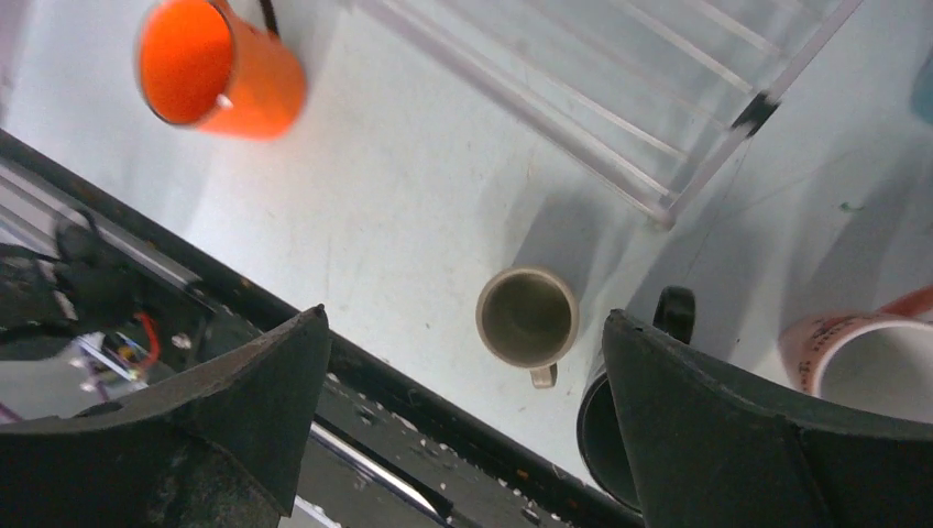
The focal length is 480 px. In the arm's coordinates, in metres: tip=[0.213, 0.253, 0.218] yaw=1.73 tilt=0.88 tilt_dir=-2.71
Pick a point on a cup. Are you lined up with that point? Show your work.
Cup: pixel (526, 305)
Going straight down, the gripper lands at: (544, 277)
Offset right in the picture ≈ -0.018 m
Offset up in the picture ≈ -0.022 m
Picture right, in the arm's axes = (cos(yaw), sin(yaw)) = (cos(1.73), sin(1.73)) = (-0.159, 0.987)
Picture up, in the arm's axes = (-sin(yaw), cos(yaw)) = (-0.987, -0.159)
Move = offset right · picture right + offset up · picture up = -0.018 · (-0.159, 0.987) + (-0.022) · (-0.987, -0.159) = (0.025, -0.014) m
New position = tip + move = (0.213, 0.253) + (0.025, -0.014) = (0.238, 0.239) m
Distance to move = √(0.025² + (-0.014)²) = 0.029 m
Lined up (within 0.02 m)? 0.029 ≥ 0.02, so no
